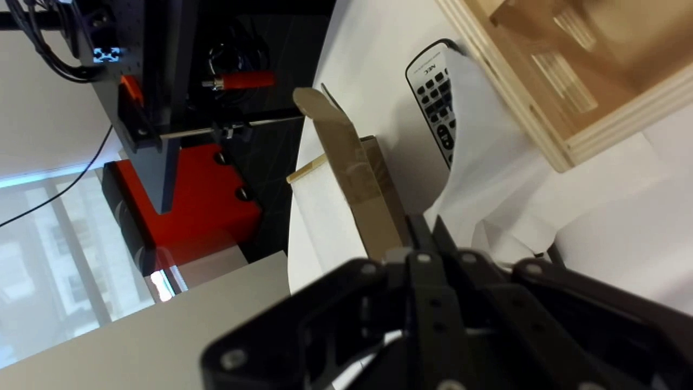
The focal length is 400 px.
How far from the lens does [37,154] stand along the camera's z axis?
2.027m

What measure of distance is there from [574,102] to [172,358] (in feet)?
5.350

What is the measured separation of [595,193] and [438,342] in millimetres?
236

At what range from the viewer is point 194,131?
44.6cm

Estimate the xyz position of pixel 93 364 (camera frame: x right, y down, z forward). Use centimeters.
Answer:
(-86.8, 57.2, 134.8)

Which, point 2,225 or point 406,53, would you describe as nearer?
point 406,53

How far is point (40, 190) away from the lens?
216.5 centimetres

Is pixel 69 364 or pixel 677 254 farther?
pixel 69 364

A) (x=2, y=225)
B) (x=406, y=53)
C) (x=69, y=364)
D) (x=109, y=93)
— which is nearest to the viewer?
(x=406, y=53)

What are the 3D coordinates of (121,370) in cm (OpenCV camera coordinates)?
(-78.7, 60.3, 137.3)

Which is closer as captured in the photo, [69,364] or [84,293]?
[69,364]

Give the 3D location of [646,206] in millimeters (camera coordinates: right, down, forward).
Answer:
(188, 7, 251)

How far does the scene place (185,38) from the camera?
36.6 centimetres

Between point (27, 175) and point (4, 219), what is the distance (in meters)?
0.250

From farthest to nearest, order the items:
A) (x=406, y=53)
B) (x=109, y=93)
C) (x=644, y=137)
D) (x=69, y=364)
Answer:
1. (x=69, y=364)
2. (x=109, y=93)
3. (x=406, y=53)
4. (x=644, y=137)

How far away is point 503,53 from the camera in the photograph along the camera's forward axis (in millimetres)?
156

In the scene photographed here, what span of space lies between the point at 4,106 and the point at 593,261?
2253 mm

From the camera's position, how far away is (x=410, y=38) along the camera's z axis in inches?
13.65

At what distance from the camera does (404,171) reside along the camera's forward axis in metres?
0.393

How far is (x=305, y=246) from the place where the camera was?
56.8cm

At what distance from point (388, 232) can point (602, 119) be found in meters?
0.143

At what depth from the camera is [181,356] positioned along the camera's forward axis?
1487 millimetres

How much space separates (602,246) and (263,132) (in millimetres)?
1842
